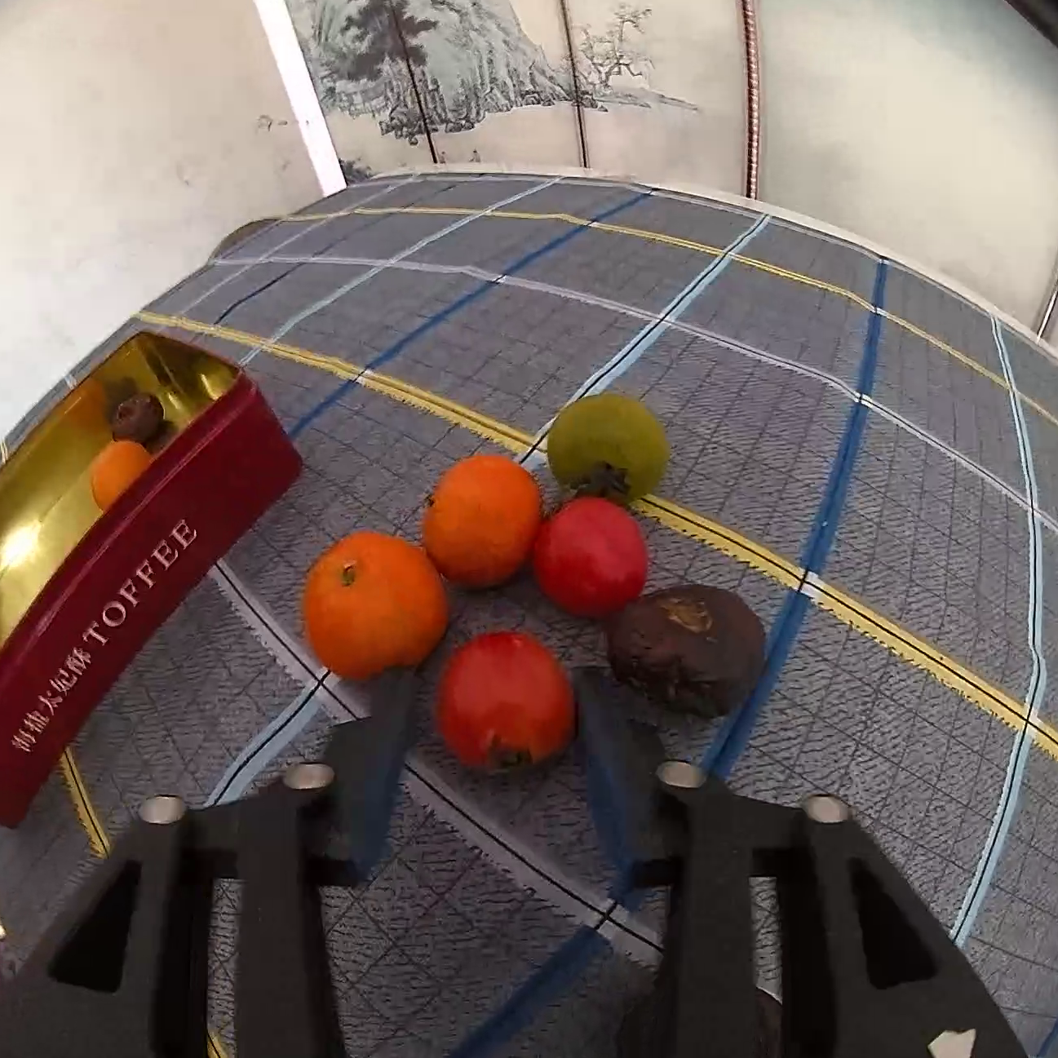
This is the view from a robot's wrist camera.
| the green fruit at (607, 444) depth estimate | 13.6 cm |
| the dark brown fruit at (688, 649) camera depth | 10.1 cm |
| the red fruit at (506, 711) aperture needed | 3.1 cm |
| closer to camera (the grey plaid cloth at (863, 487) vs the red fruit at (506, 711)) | the red fruit |
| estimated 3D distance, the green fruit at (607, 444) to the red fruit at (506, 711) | 7.8 cm |
